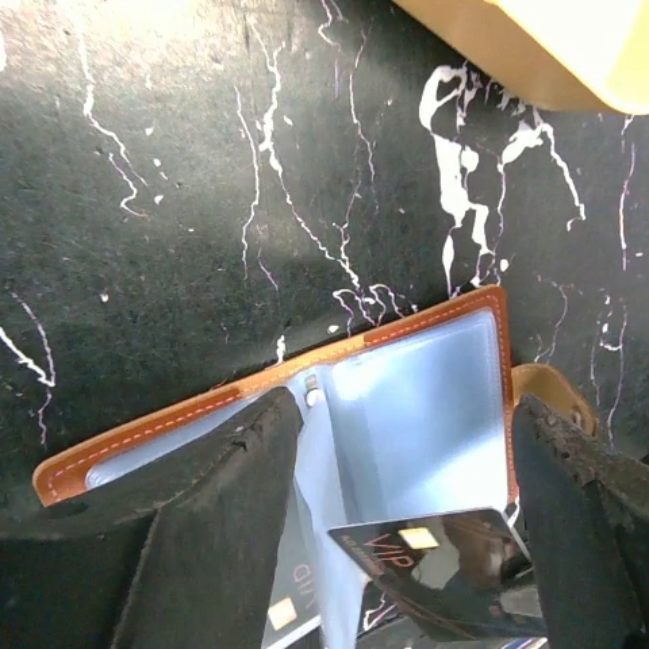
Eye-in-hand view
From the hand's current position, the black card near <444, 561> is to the right.
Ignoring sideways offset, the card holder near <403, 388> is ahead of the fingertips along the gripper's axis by 3.1 centimeters.
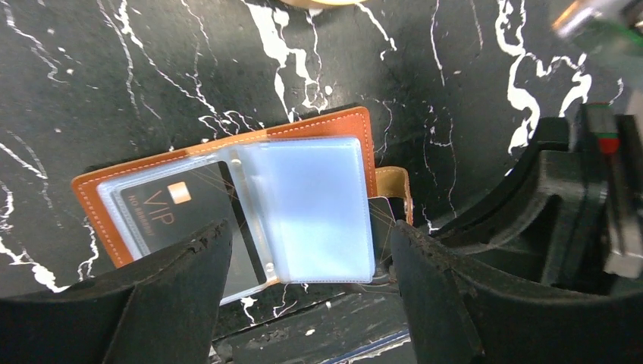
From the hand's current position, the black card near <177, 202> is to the left.
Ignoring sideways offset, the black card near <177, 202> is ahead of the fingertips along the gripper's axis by 2.0 centimeters.
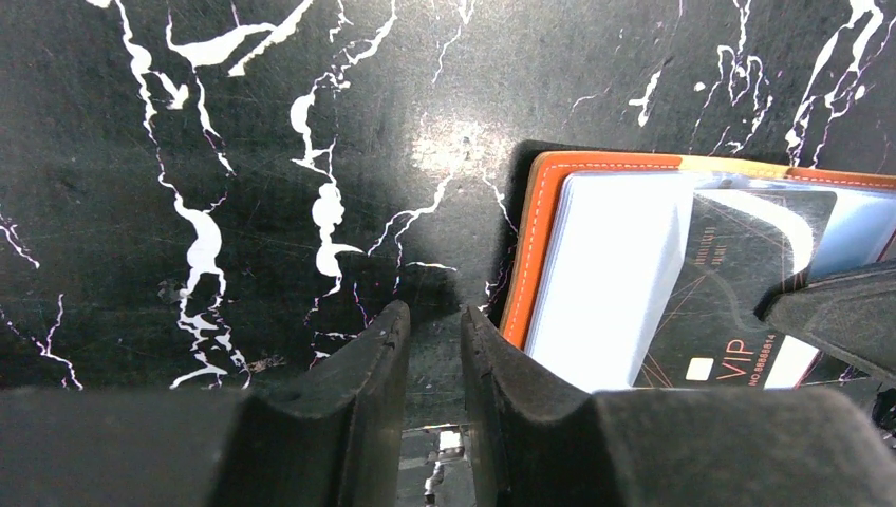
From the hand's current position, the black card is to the right.
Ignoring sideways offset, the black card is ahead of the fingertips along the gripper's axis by 2.5 centimeters.
